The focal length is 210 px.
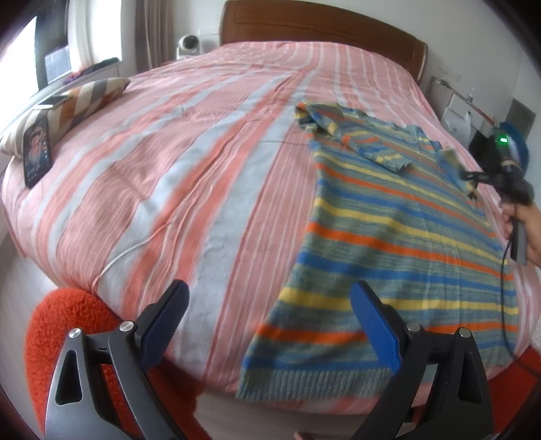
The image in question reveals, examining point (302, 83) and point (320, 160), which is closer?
point (320, 160)

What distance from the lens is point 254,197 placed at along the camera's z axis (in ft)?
0.605

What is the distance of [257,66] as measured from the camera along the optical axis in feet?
2.221

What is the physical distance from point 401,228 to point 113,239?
0.876 ft

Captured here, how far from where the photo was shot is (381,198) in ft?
0.647

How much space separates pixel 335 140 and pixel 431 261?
204mm

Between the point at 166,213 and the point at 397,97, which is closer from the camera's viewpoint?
the point at 166,213

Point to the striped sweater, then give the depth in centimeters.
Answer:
(389,244), 16.3 centimeters

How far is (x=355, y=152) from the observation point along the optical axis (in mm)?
257

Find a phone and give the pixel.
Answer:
(36, 151)

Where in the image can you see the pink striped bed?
[189,162]

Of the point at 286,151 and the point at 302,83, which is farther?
the point at 302,83

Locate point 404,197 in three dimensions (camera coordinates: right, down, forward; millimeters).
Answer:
(160, -32, 207)

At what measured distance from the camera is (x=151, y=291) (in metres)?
0.132

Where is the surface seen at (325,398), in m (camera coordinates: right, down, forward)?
(0.042, 0.130, 0.111)

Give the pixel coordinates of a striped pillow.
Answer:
(74, 102)

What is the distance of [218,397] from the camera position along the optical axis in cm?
11.5

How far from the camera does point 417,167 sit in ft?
0.903

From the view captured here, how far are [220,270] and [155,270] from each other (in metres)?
0.052

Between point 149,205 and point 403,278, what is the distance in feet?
0.767

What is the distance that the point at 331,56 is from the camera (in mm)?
1040
